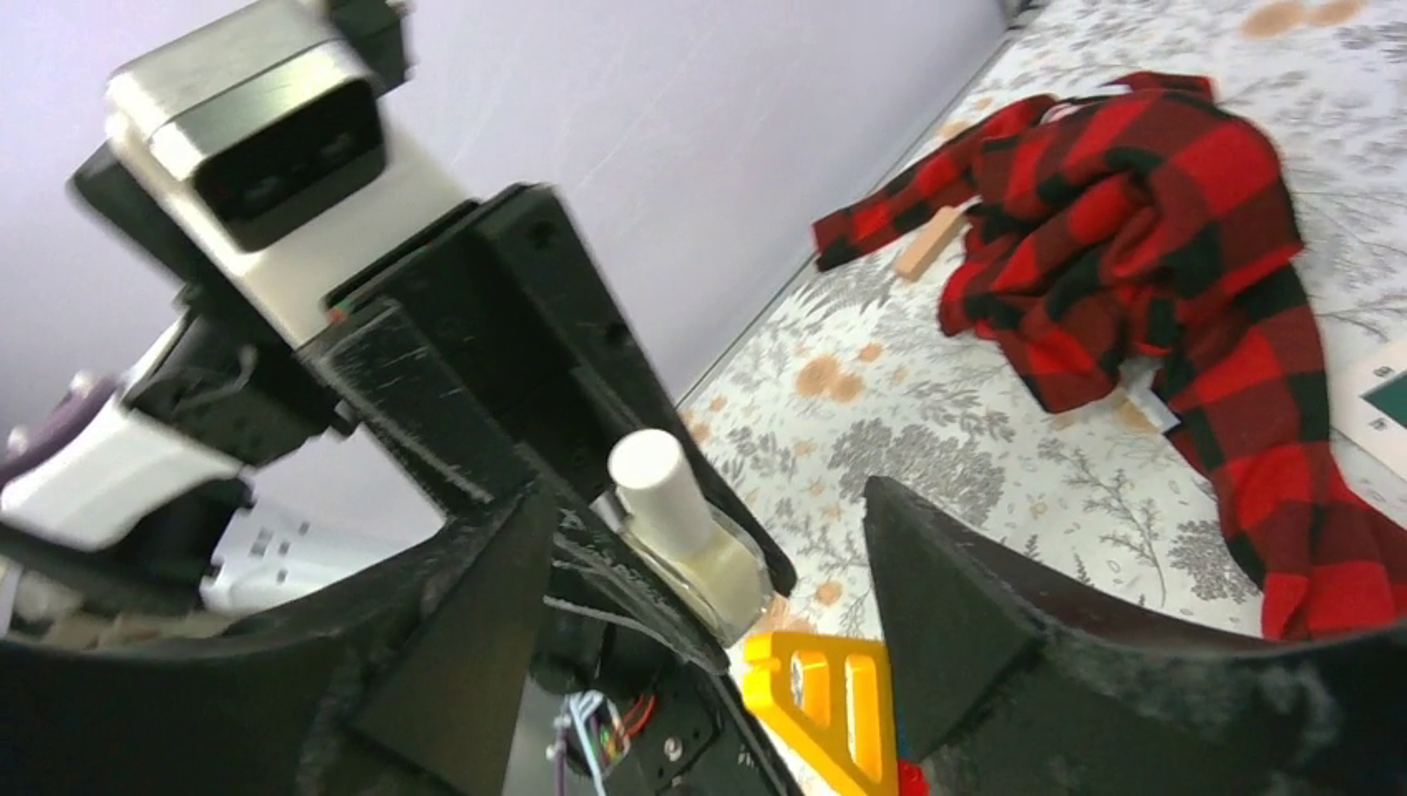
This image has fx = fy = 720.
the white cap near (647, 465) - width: 1.5 centimeters.
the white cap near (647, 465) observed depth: 15.1 centimeters.
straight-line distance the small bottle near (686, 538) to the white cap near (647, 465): 2.3 centimeters.
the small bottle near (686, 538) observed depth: 16.4 centimeters.
